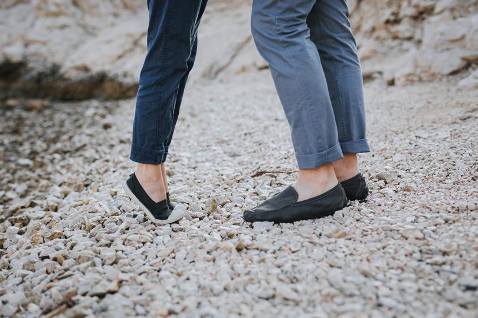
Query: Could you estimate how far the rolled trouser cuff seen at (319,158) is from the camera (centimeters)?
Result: Approximately 145.1 cm.
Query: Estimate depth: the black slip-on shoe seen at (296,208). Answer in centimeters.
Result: About 150.8 cm from the camera.
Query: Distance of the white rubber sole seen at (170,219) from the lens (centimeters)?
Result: 160.7 cm or so.
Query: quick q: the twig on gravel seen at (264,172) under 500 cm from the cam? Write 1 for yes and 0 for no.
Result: 1
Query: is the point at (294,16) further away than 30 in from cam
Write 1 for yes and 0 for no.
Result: 1
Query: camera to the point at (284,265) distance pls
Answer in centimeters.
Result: Around 134.5 cm.
